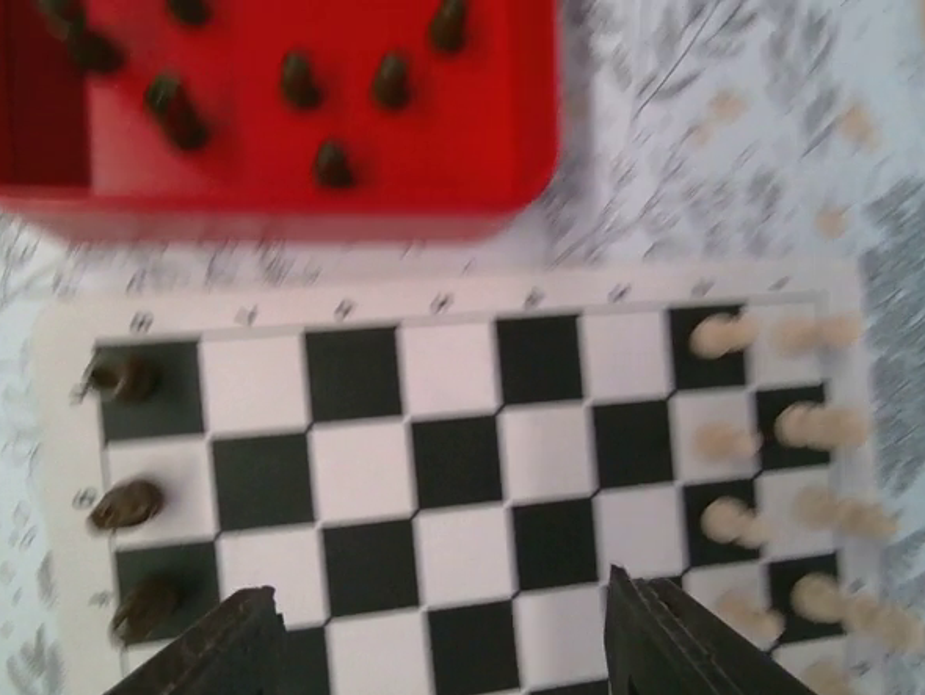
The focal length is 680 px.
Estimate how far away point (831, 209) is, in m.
0.296
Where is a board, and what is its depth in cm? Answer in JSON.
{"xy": [408, 443], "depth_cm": 26.2}
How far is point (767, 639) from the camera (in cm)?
28.5
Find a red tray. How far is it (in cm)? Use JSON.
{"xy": [54, 141], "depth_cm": 23.9}
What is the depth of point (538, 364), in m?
0.271
